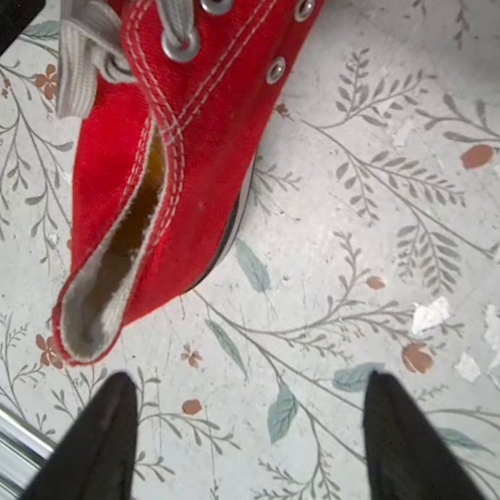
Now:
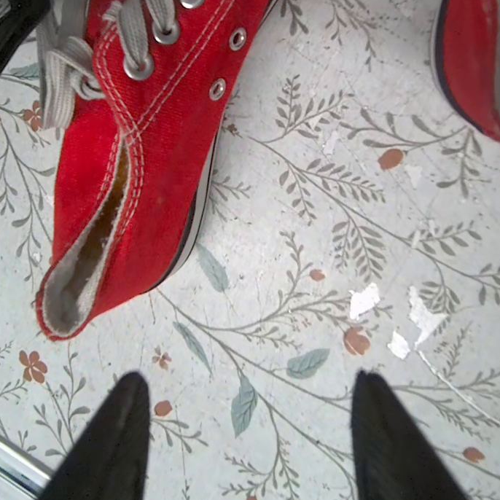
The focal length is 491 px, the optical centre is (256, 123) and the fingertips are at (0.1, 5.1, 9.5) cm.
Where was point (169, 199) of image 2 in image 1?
[210, 202]
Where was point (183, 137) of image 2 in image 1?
[232, 131]
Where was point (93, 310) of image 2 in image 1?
[120, 329]
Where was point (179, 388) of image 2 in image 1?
[210, 388]
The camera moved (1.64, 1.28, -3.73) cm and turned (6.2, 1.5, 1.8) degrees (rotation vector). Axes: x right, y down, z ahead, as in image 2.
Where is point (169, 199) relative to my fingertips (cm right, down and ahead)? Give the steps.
Same point in image 1: (210, 202)
Lens distortion: small
With the camera's turn undone = (210, 202) rotated by (-6.2, -1.5, -1.8) degrees = (199, 260)
Parallax in y = 260 − 199 = 61 px
Pixels from centre = 260 − 123 = 137 px
Depth = (focal length × move down − pixels from centre × move ahead) ÷ parallax = (491 × 1.28 − 137 × (-3.73)) ÷ 61 = (628.48 − (-511.01)) ÷ 61 = 1139.49 ÷ 61 = 18.7 cm
Right of the camera ≈ -3.3 cm
Down from the camera ≈ 2.7 cm
Offset = (right, down, depth) − fingertips = (-3.3, 2.7, 18.7) − (0.1, 5.1, 9.5) = (-3.4, -2.4, 9.2) cm
Is that point where the fingertips would close? no
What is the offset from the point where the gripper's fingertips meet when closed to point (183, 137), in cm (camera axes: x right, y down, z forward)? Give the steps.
Same point in image 1: (232, 131)
Lens distortion: small
With the camera's turn undone = (232, 131) rotated by (-6.2, -1.5, -1.8) degrees = (220, 185)
Parallax in y = 185 − 137 = 48 px
Pixels from centre = 185 − 123 = 62 px
Depth = (focal length × move down − pixels from centre × move ahead) ÷ parallax = (491 × 1.28 − 62 × (-3.73)) ÷ 48 = (628.48 − (-231.26)) ÷ 48 = 859.74 ÷ 48 = 17.9 cm
Right of the camera = (x − centre x) × depth ÷ focal length = (183 − 256) × 17.9 ÷ 491 = -2.7 cm
Down from the camera = (y − centre y) × depth ÷ focal length = (137 − 123) × 17.9 ÷ 491 = 0.5 cm
Offset = (right, down, depth) − fingertips = (-2.7, 0.5, 17.9) − (0.1, 5.1, 9.5) = (-2.8, -4.6, 8.4) cm
Is that point where the fingertips would close? no
